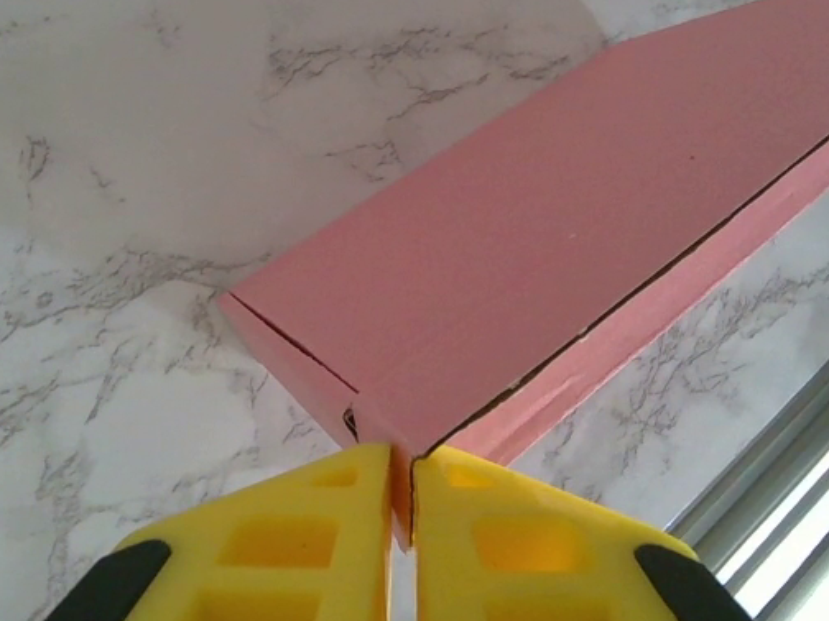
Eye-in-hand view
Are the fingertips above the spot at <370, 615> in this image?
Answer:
yes
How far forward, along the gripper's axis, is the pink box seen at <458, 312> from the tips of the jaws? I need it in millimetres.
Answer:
around 32 mm
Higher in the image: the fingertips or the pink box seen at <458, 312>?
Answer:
the pink box seen at <458, 312>
